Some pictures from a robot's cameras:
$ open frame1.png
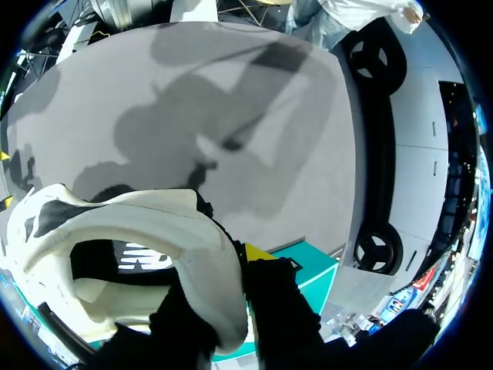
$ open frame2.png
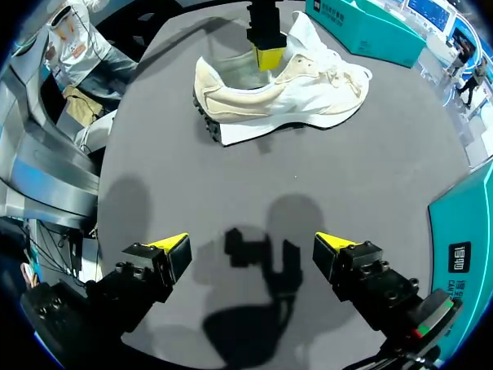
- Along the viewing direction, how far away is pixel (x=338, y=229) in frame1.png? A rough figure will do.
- ~50cm.
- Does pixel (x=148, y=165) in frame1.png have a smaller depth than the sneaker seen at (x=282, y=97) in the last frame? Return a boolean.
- False
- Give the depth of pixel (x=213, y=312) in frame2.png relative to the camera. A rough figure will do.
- ~18cm.
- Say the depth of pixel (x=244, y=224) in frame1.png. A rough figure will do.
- ~36cm.
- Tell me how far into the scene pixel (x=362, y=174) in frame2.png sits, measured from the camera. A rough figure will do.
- ~21cm.
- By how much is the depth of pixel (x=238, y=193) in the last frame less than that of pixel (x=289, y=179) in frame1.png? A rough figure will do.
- 16cm.
